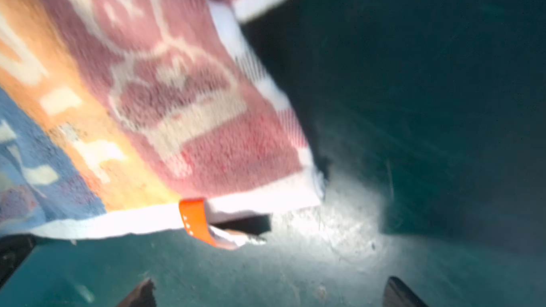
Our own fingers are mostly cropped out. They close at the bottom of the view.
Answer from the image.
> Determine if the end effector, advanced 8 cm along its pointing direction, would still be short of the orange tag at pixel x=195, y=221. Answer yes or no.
No
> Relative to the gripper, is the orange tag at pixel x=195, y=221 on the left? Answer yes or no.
Yes
